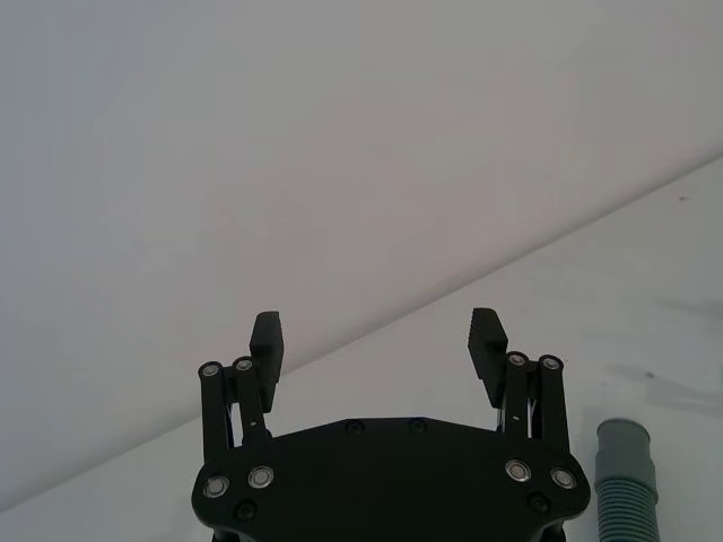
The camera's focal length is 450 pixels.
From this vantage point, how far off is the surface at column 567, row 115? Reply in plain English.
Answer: From the viewpoint of this photo, the surface at column 567, row 115 is 46.2 cm away.
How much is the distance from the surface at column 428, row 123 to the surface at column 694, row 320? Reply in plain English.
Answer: The surface at column 428, row 123 and the surface at column 694, row 320 sit about 26.2 cm from each other.
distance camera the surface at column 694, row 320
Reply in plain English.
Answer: The distance between the lens and the surface at column 694, row 320 is 34.1 cm.
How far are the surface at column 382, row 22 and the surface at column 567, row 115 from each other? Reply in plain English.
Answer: The real-world distance between the surface at column 382, row 22 and the surface at column 567, row 115 is approximately 24.8 cm.
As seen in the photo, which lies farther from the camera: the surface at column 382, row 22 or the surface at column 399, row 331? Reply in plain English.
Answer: Of the surface at column 382, row 22 and the surface at column 399, row 331, the more distant from the viewpoint is the surface at column 399, row 331.
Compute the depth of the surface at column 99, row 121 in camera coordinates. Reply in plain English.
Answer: The camera is separated from the surface at column 99, row 121 by 24.6 cm.
